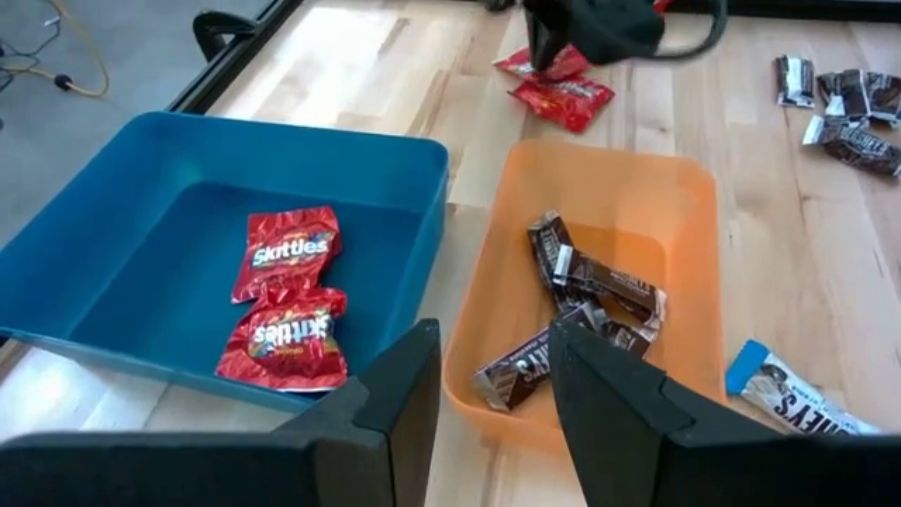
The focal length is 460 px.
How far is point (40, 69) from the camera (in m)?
2.194
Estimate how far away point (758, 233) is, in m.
0.328
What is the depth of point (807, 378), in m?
0.265
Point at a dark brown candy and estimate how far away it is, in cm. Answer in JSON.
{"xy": [580, 273], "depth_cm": 29.0}
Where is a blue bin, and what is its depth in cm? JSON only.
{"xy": [120, 262], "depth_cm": 34.4}
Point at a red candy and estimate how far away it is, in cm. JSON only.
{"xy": [292, 237], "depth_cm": 33.4}
